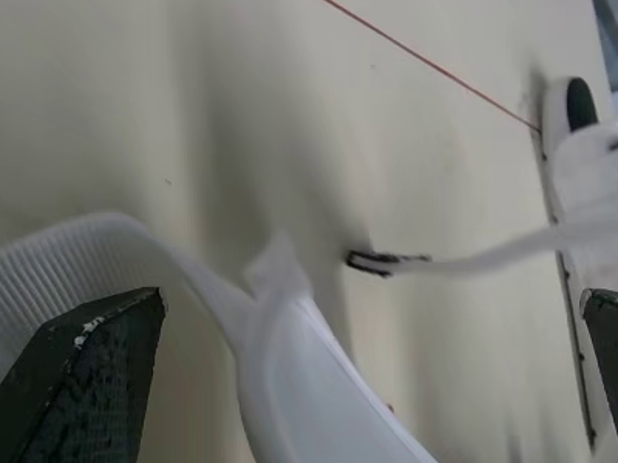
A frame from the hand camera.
Tell me how far into the scene pixel (604, 368) sits, measured from the camera. 9.2cm
What's the depth of pixel (422, 457) in this frame? 10.3cm
Which one's nearer, pixel (295, 124) or pixel (178, 219)? pixel (178, 219)
Is pixel (42, 198) or is pixel (132, 348) the farther one from the camera? pixel (42, 198)
